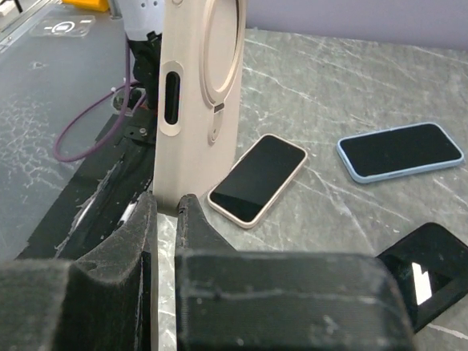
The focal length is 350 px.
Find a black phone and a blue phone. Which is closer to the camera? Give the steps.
Black phone: at (435, 271), depth ~ 37.1 cm
Blue phone: at (401, 152), depth ~ 47.3 cm
Depths: 37.1 < 47.3
Closer: black phone
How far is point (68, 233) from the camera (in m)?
0.46
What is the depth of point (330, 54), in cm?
64.8
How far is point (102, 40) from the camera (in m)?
0.77
